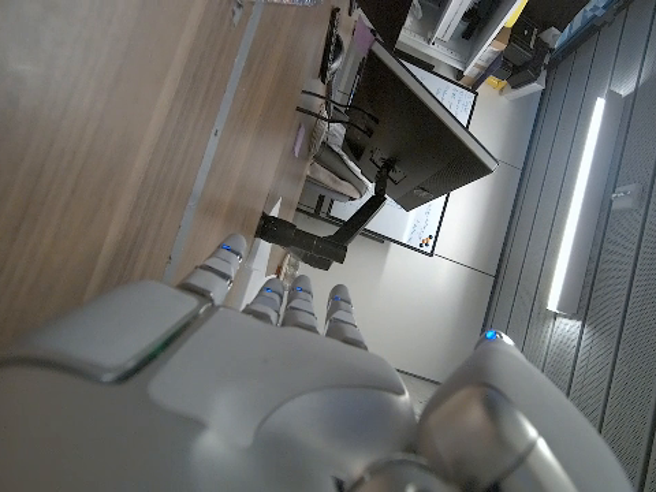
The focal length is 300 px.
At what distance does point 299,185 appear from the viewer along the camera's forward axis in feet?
3.761

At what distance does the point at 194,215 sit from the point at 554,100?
2.850m

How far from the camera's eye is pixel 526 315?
5.971 ft

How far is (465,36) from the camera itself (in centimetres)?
222.7

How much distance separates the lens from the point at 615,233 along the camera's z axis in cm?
138.8

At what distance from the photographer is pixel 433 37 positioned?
217.6 centimetres

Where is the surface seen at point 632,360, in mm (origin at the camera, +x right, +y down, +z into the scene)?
(1312, 455, 1152)

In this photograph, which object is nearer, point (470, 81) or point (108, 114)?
point (108, 114)

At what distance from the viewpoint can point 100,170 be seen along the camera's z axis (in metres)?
0.166

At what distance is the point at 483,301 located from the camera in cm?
225.8

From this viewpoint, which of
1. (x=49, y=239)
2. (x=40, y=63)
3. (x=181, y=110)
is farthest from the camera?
(x=181, y=110)

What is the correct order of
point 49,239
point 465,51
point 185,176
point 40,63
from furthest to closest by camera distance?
point 465,51
point 185,176
point 49,239
point 40,63

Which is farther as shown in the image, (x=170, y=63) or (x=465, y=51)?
(x=465, y=51)

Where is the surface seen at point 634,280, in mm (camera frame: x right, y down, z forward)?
(1413, 148, 1236)

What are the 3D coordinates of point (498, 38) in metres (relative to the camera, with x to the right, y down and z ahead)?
(1.168, -1.305, 1.975)

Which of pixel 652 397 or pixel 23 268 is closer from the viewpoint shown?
pixel 23 268

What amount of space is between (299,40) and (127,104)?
364mm

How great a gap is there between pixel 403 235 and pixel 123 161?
1971 mm

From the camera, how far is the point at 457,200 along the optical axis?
2289 mm

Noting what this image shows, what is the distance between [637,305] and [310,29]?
5.464 feet

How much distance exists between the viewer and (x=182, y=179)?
24.6 centimetres

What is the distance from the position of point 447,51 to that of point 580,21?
963 mm

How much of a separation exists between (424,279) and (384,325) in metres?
0.451
